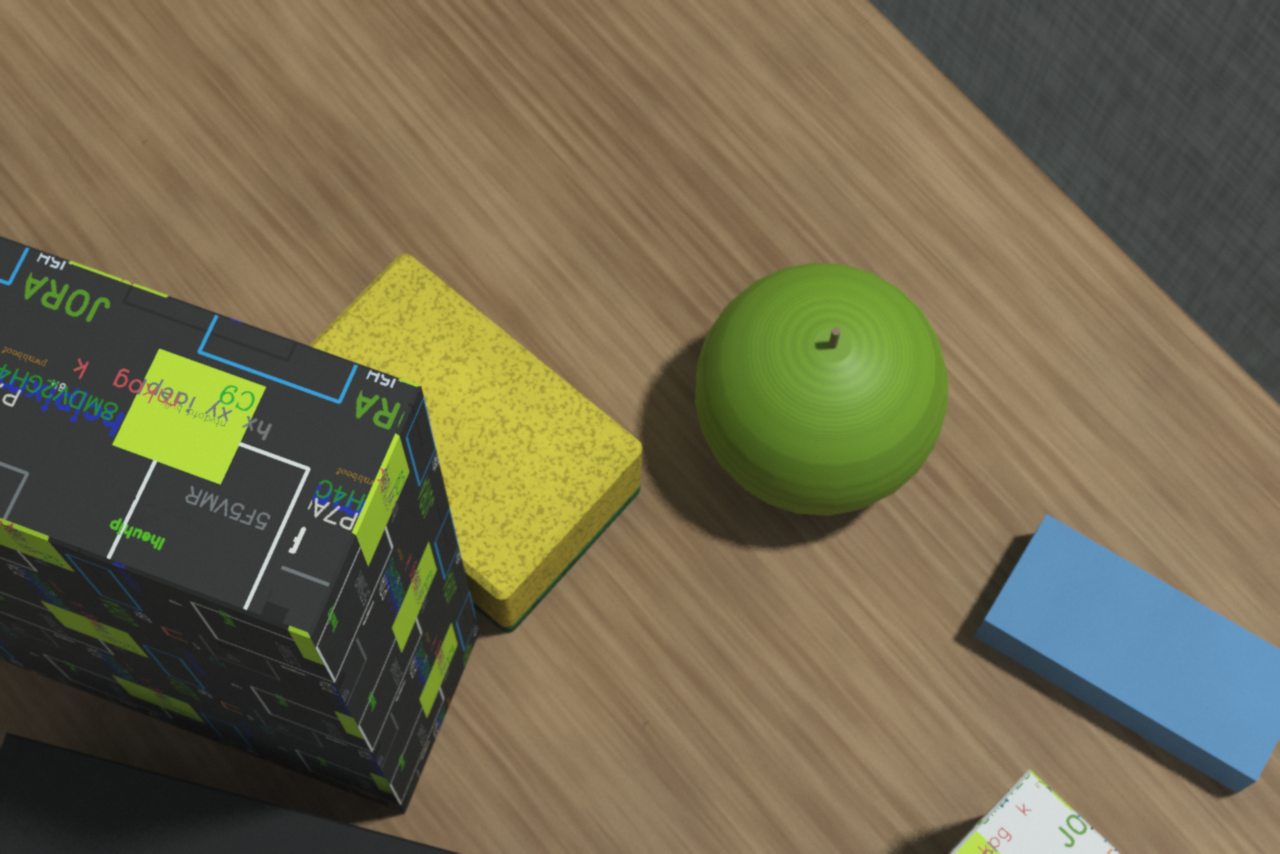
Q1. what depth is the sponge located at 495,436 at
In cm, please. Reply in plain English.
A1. The depth of the sponge located at 495,436 is 61.3 cm.

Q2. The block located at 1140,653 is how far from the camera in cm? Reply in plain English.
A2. In camera coordinates, the block located at 1140,653 has a depth of 61.5 cm.

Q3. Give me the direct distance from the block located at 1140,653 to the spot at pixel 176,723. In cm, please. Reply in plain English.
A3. The distance of the block located at 1140,653 from the spot at pixel 176,723 is about 28.4 cm.

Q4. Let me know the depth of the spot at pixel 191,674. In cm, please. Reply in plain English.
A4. The depth at the spot at pixel 191,674 is 52.0 cm.

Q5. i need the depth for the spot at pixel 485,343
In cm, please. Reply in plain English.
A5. The depth at the spot at pixel 485,343 is 62.3 cm.

